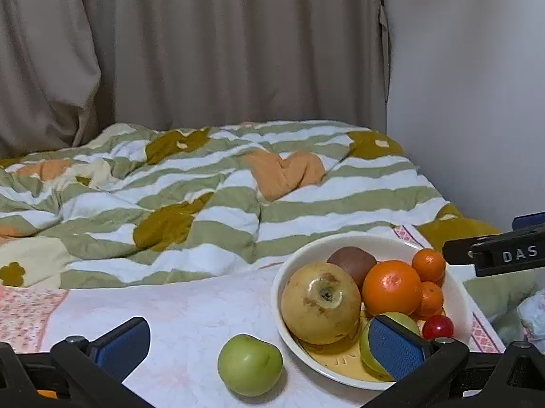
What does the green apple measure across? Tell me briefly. 0.053 metres or so.
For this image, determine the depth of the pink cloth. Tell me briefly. I'd say 0.361 metres.
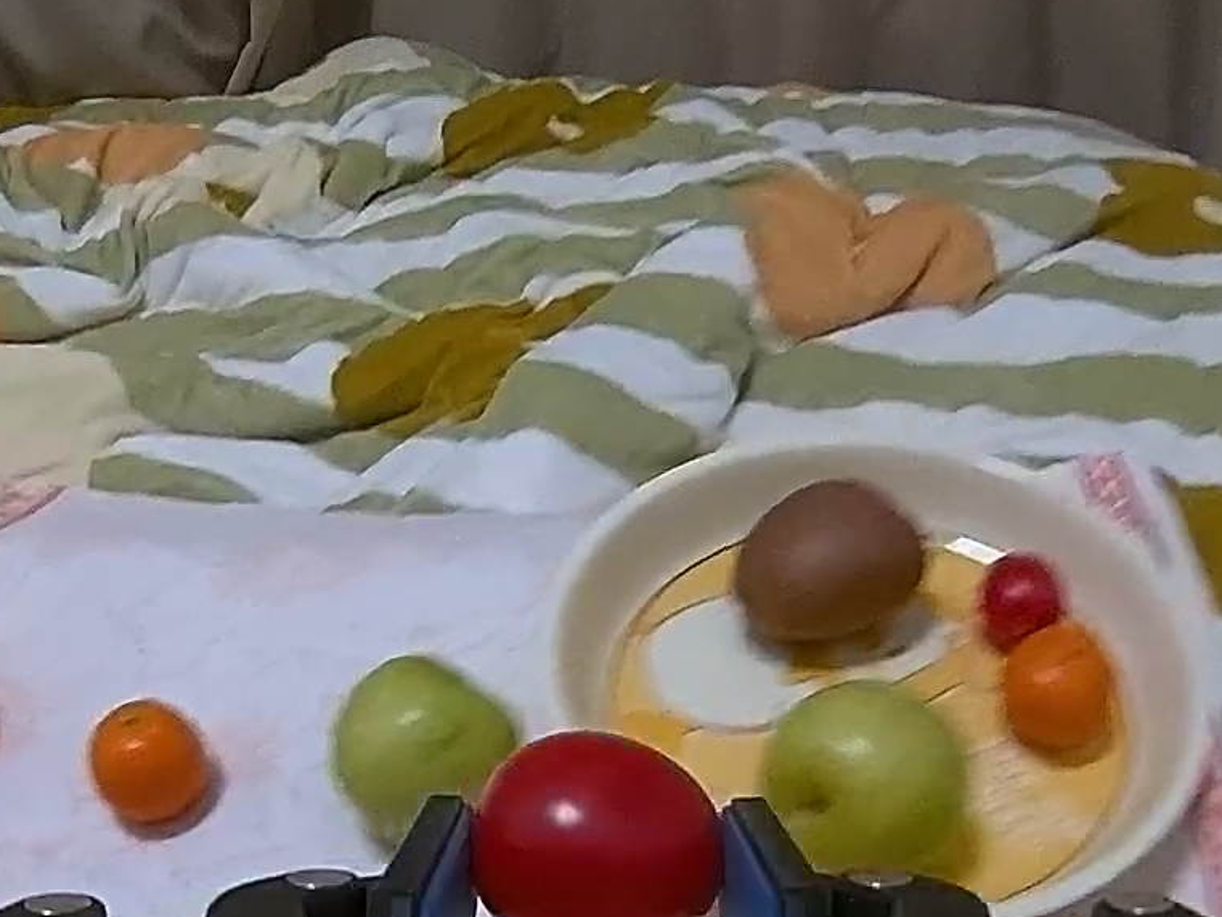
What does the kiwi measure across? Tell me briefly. 0.059 metres or so.
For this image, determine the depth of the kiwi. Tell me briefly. I'd say 0.364 metres.
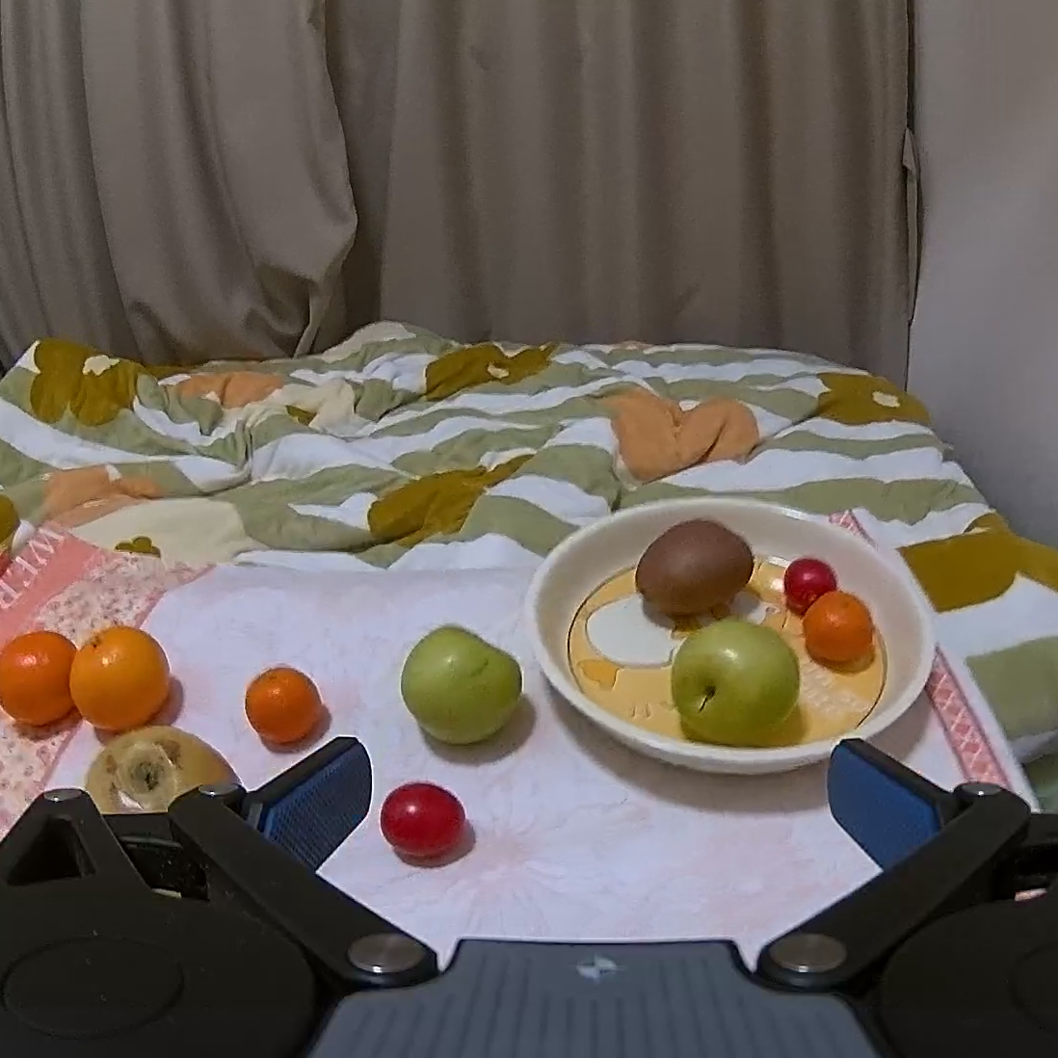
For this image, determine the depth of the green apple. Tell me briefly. I'd say 0.297 metres.
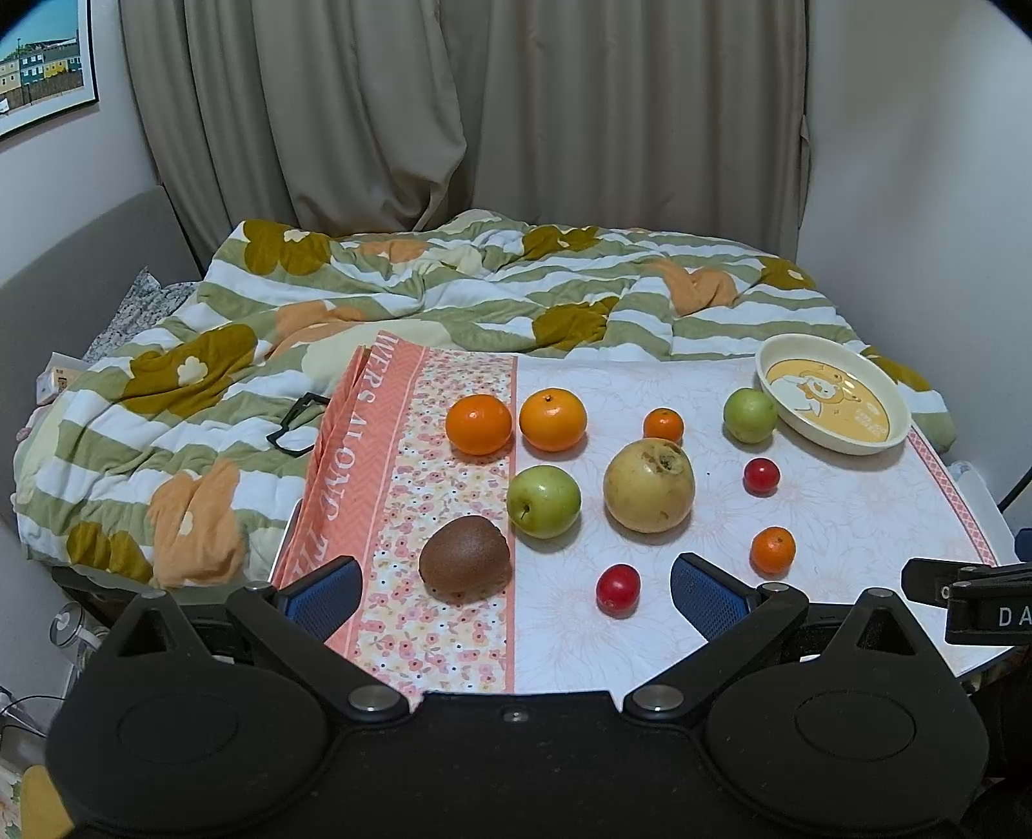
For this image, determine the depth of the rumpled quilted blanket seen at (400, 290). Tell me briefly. I'd say 1.034 metres.
